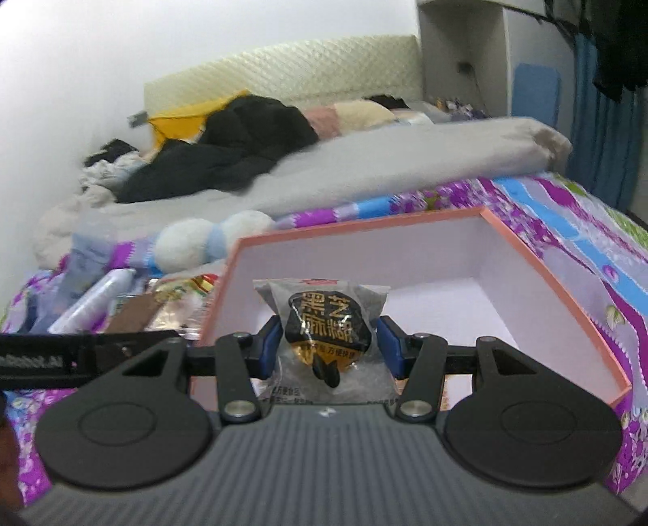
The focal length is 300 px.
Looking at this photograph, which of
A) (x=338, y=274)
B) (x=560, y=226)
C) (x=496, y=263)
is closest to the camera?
(x=496, y=263)

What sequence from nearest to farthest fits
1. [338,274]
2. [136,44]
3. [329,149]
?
[338,274]
[329,149]
[136,44]

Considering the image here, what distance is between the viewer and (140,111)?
1606mm

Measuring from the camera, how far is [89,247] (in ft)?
1.464

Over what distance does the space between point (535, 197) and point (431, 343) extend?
0.707 meters

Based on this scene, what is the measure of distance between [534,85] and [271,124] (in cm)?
144.7

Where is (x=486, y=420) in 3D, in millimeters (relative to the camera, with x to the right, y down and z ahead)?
(32, 35, 48)

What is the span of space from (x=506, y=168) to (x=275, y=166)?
64.3cm

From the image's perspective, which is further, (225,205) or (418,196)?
(225,205)

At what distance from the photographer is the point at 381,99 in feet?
4.489

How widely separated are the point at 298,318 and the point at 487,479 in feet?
0.329

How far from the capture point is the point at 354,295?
139 millimetres

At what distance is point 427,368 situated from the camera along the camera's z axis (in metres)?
0.073

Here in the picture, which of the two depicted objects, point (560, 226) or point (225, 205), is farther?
point (225, 205)

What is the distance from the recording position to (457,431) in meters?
0.047

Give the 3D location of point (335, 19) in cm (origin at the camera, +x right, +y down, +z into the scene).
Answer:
(4.7, -146.6, 149.2)

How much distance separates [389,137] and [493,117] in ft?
4.185

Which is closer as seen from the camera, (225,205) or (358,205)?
(358,205)

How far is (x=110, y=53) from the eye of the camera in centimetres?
131.7

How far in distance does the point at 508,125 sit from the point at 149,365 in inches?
40.32

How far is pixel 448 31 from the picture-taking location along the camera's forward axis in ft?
4.962

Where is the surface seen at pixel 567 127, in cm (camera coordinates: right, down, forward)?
(173.4, -89.7, 153.2)

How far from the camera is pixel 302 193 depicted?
0.605 m
